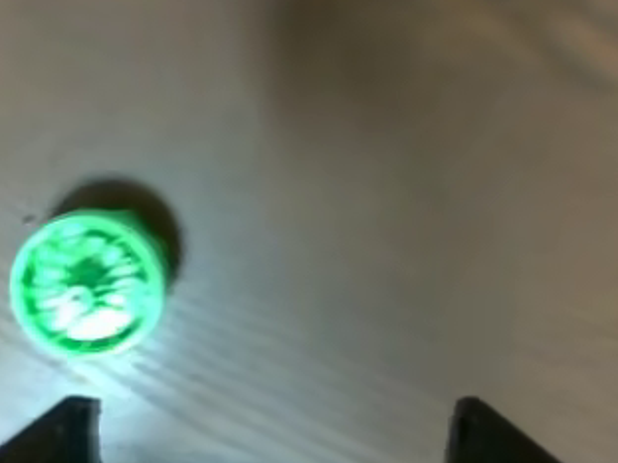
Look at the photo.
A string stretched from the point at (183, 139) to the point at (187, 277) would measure 5.2 centimetres.
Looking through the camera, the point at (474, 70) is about 23.5 centimetres away.
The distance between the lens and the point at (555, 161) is 24.5 centimetres.
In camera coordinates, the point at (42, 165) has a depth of 22.7 centimetres.
